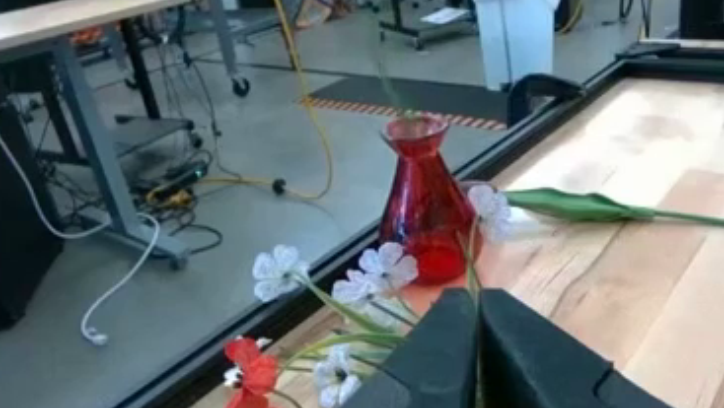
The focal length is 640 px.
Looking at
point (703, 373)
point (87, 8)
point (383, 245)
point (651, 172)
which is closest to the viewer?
point (703, 373)

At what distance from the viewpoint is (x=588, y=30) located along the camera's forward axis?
4254 mm

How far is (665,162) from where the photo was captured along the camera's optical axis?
517mm

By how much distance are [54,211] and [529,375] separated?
9.034 ft

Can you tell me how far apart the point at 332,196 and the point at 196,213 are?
568 mm

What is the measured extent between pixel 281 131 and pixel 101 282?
56.71 inches

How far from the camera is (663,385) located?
302mm

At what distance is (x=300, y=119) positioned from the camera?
357.7 centimetres

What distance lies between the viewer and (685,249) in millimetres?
401

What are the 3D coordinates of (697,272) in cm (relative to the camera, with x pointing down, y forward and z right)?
(4.3, 37.7, 20.7)

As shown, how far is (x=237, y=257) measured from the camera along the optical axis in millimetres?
2275

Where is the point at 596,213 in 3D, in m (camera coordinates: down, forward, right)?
(0.007, 0.446, 0.169)

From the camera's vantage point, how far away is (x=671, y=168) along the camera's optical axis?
50.8cm

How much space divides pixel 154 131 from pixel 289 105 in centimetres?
82.7

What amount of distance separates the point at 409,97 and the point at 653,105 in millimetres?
3042

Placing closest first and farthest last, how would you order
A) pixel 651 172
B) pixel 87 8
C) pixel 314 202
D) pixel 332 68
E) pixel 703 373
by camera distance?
1. pixel 703 373
2. pixel 651 172
3. pixel 87 8
4. pixel 314 202
5. pixel 332 68

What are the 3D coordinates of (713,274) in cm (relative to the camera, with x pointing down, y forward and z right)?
(4.3, 37.2, 21.5)

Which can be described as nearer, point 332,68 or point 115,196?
point 115,196

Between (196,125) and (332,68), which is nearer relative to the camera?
(196,125)

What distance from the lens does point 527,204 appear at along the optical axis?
46.1cm

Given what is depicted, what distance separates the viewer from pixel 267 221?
8.161 ft

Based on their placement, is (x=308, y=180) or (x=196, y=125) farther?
(x=196, y=125)

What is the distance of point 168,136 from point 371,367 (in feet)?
10.67
